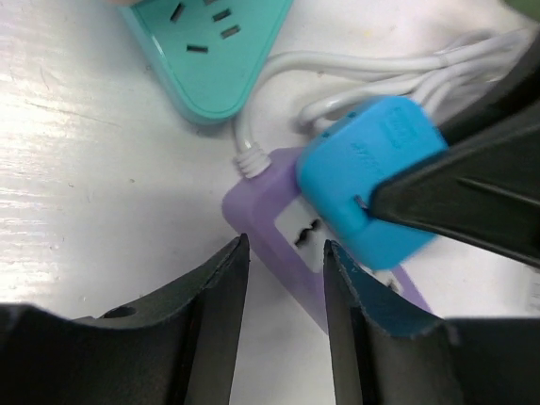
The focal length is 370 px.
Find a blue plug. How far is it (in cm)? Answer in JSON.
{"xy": [388, 135], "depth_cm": 14.9}
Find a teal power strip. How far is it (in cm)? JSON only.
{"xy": [205, 32], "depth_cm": 13.4}
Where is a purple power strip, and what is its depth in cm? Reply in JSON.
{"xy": [267, 208], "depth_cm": 15.9}
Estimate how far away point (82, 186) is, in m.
0.146
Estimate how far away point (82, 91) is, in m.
0.144
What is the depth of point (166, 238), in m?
0.164
